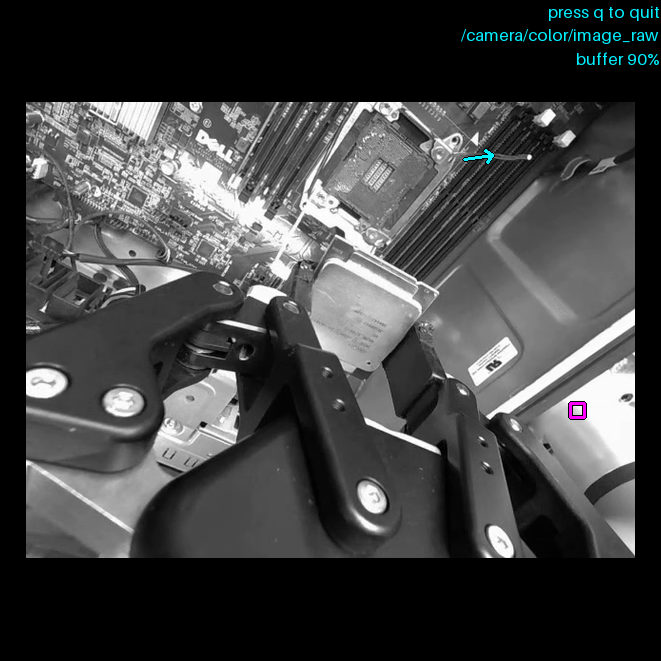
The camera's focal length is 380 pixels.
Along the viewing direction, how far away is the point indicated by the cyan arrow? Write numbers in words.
Twenty-five centimetres.

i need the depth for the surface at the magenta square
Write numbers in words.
Thirty-eight centimetres.

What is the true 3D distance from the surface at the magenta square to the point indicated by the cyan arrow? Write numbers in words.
Twenty-eight centimetres.

